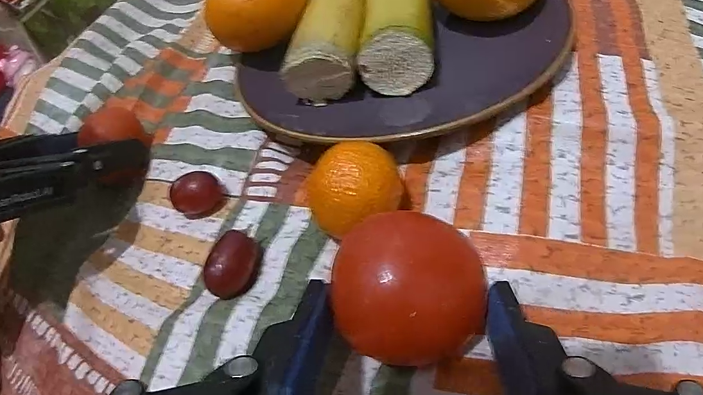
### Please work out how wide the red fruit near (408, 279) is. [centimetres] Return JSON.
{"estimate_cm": 4.3}

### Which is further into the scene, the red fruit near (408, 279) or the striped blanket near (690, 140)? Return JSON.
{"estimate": "striped blanket"}

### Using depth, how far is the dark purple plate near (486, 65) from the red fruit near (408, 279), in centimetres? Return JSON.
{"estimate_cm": 12.4}

